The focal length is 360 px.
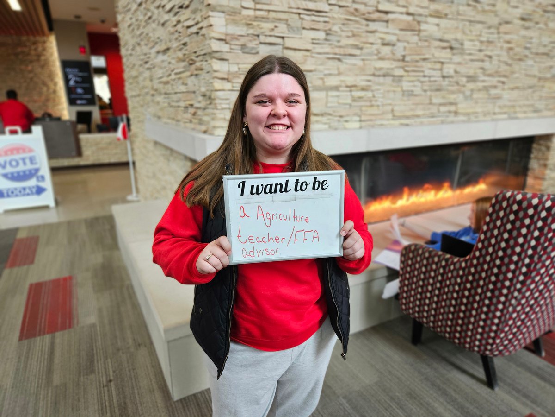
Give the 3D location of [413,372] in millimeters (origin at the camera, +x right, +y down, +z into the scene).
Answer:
(725, 870, 1905)

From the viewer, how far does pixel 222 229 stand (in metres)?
0.95

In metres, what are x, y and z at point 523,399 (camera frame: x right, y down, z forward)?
(1.18, 0.91, 1.72)

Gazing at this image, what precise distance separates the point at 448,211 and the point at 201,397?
2.89 metres

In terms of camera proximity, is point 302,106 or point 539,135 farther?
point 539,135

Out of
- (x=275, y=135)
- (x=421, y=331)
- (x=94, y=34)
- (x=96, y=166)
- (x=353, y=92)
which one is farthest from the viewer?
(x=94, y=34)

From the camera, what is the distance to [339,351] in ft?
6.92

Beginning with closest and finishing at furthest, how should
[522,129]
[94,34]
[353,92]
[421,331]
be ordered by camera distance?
[421,331] → [353,92] → [522,129] → [94,34]

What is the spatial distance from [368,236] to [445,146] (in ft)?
8.98

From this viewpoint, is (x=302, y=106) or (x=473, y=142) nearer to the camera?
(x=302, y=106)

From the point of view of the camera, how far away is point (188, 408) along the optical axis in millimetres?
1698

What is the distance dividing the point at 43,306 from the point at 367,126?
105 inches

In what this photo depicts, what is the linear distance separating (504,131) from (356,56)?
1.92m

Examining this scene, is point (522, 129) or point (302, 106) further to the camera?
point (522, 129)

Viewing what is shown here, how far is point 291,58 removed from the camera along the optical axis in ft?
7.24

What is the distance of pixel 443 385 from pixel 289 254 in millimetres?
1433

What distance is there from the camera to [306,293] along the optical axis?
103 centimetres

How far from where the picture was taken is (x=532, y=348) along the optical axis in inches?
81.4

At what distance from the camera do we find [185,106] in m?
2.62

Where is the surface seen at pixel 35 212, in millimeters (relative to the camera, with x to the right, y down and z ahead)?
(-3148, 57, 4664)

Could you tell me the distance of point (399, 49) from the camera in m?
2.61

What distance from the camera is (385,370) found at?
192 cm

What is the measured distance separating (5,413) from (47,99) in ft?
33.5
